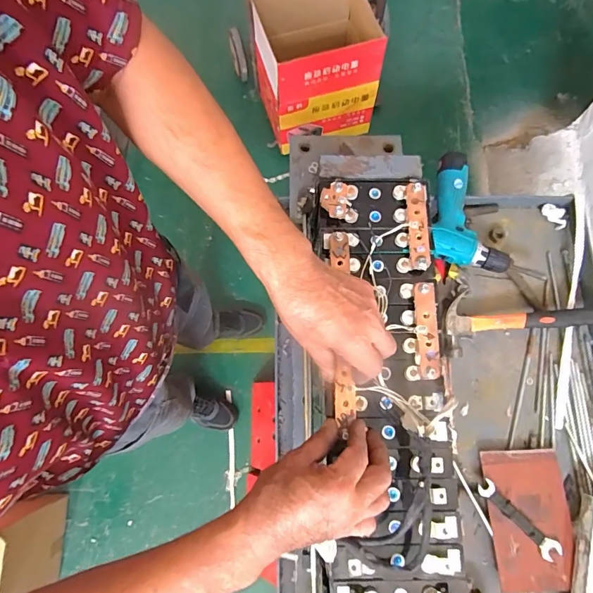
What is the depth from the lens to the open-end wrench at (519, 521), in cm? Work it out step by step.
Edge pixels: (484, 478), (562, 556)
True size across the line of sight ≈ 18.4 cm
Size in the image = √((562 - 484)² + (556 - 478)²) = 110 px
Focal length ≈ 400 px
Depth = focal length × true size / size in the image = 400 × 18.4 / 110 = 66.9 cm
